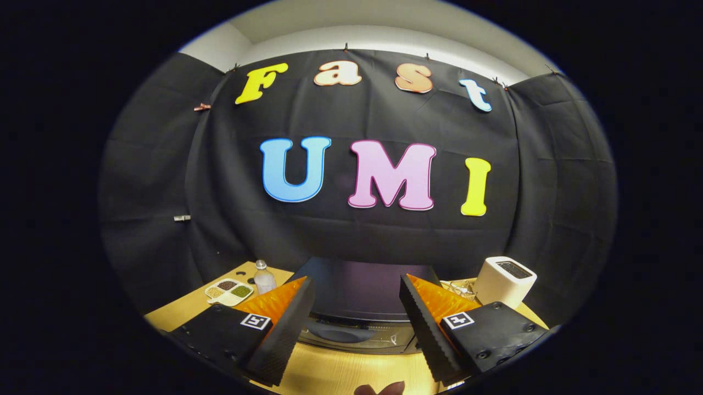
- How far from the camera would you say the point at <501, 202> is, in meters? No need to be exact.
= 0.69
- In this picture, how far from the camera is the point at <360, 289>, in meters? No need to be exact.
= 0.30
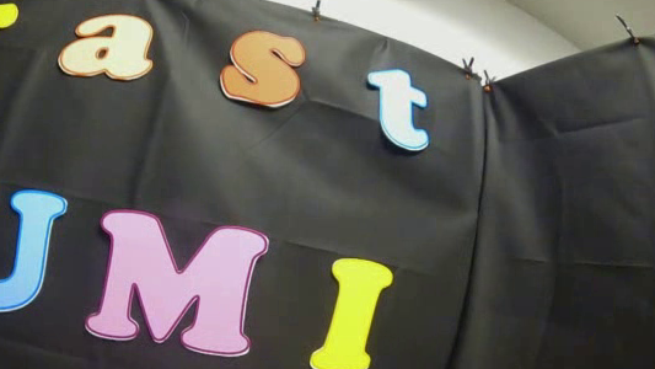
- How far from the camera would you say the point at <109, 219> is, in meters? No need to be exact.
= 0.72
- In this picture, how far from the camera is the point at <143, 148>, in meters? No need to be exact.
= 0.79
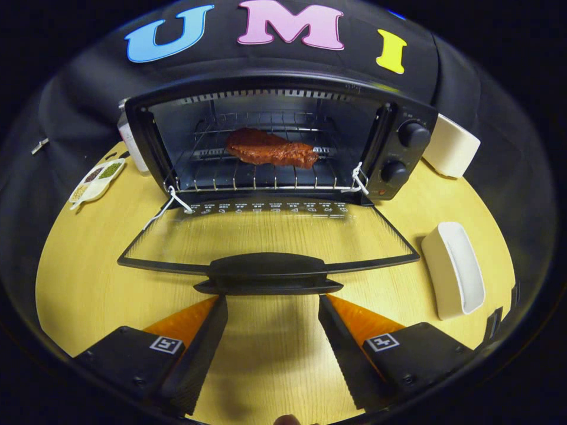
- How far from the camera would you say the point at <123, 278> is, in meters? No need to be exact.
= 0.17
- In this picture, how far from the camera is the point at <364, 247>, in meters? No need to be exact.
= 0.22
